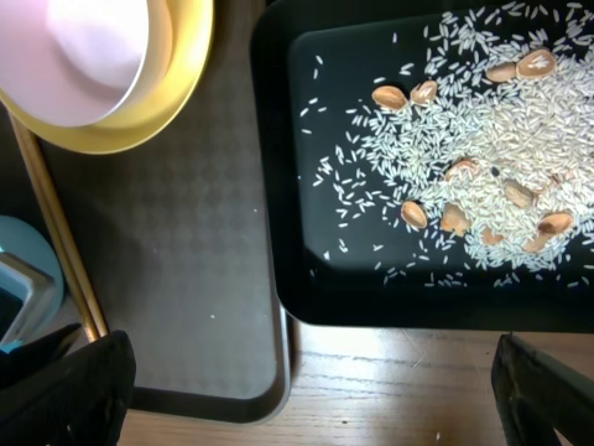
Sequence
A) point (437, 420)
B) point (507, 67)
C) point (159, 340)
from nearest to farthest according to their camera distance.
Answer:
point (507, 67)
point (437, 420)
point (159, 340)

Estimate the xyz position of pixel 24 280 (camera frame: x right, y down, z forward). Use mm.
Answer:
(-151, 32, 226)

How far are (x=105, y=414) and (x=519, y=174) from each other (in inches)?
9.05

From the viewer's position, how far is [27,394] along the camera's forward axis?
0.237ft

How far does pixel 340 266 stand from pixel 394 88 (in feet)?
0.395

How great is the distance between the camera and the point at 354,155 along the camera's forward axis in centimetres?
25.5

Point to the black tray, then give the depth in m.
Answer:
(348, 285), 0.278 m

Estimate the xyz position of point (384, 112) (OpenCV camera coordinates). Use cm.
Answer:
(5.4, -6.8, 24.4)

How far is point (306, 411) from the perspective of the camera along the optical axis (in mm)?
316

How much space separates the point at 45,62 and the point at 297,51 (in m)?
0.173

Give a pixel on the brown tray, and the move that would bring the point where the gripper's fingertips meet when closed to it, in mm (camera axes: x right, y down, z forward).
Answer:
(189,273), offset (-83, 4, 212)

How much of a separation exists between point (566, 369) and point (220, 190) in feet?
0.784

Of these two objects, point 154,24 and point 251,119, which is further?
point 251,119

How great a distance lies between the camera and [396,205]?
0.256 metres

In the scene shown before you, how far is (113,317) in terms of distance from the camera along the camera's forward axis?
0.337 meters

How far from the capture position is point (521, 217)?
23.4 centimetres

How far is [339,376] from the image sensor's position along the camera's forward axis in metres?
0.300

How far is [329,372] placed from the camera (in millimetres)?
302

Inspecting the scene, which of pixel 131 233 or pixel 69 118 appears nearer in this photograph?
pixel 69 118
